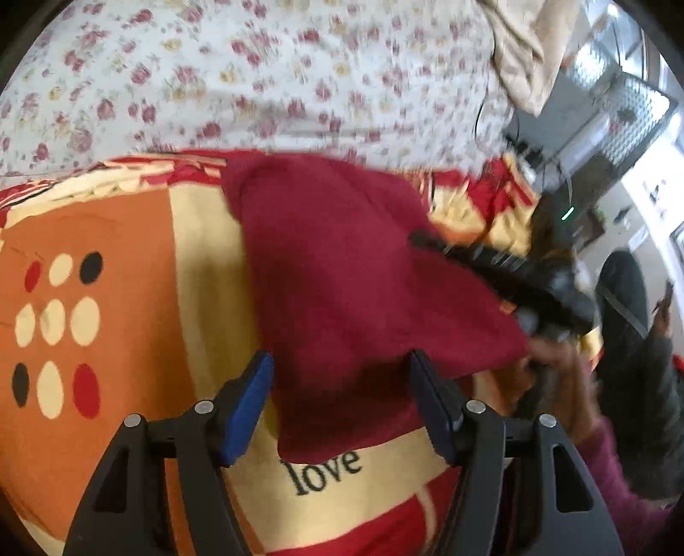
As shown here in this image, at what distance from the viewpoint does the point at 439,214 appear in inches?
16.66

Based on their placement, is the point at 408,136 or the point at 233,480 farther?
the point at 408,136

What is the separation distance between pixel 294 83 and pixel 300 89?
0.013 metres

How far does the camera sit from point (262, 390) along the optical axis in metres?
0.099

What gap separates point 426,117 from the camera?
1.362 ft

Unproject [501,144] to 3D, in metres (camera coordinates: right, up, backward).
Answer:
(0.487, 0.435, -0.608)

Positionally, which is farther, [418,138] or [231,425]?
[418,138]

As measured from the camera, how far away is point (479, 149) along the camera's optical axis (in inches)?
20.44

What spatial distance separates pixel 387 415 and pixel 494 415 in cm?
5.8

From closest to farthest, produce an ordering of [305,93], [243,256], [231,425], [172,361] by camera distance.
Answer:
1. [231,425]
2. [172,361]
3. [243,256]
4. [305,93]

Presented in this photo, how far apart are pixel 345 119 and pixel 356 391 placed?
369mm

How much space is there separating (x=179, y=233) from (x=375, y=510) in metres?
0.277

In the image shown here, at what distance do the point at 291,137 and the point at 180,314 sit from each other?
0.940ft

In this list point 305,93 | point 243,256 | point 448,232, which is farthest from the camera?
point 448,232

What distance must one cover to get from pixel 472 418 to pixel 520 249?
1.436ft

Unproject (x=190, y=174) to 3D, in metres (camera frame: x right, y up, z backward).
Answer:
(-0.175, 0.129, -0.246)

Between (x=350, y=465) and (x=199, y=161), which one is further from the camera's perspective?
(x=199, y=161)

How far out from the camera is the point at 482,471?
0.154ft

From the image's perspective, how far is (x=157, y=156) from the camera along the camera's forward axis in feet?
0.772

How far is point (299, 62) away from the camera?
0.269m

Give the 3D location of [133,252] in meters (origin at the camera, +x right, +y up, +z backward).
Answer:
(-0.176, 0.029, -0.169)

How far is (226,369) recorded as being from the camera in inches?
6.18

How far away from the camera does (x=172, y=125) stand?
22.8 cm
